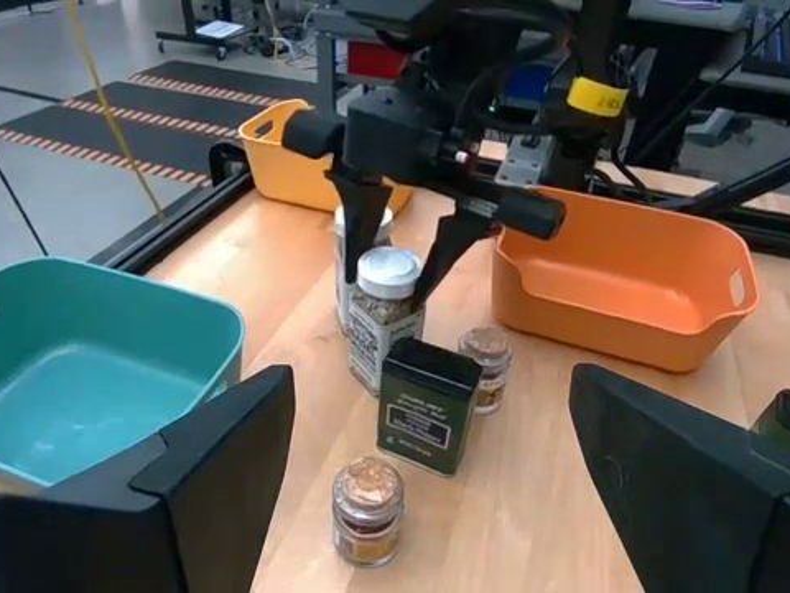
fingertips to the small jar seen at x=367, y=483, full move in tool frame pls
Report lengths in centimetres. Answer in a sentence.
The arm brings its fingertips to the small jar seen at x=367, y=483 by translating the gripper 1.6 centimeters to the left, 13.4 centimeters down and 13.9 centimeters forward.
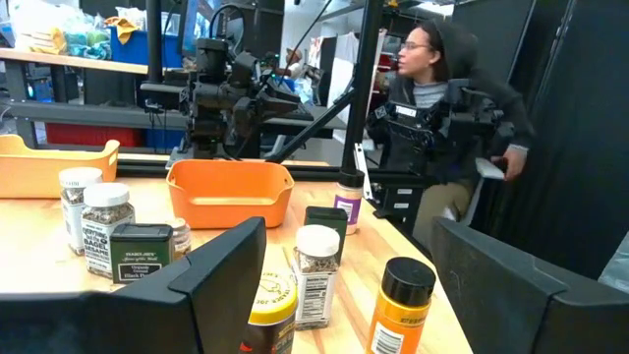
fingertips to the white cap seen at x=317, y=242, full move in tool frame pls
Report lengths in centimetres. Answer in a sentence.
The arm brings its fingertips to the white cap seen at x=317, y=242 by translating the gripper 1.0 centimeters to the left, 11.0 centimeters down and 17.8 centimeters forward.
